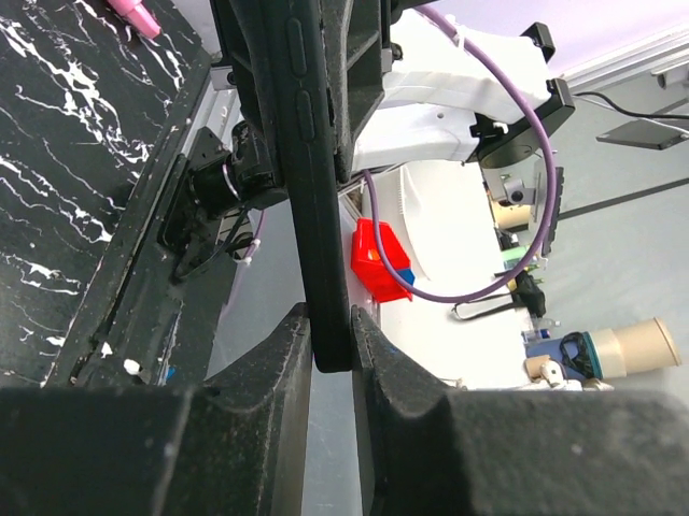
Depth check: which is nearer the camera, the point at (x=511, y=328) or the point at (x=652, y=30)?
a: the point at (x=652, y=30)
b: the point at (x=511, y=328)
a
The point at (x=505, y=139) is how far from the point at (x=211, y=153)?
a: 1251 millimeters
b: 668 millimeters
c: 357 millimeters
c
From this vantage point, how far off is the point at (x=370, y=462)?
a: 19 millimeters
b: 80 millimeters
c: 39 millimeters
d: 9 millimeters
b
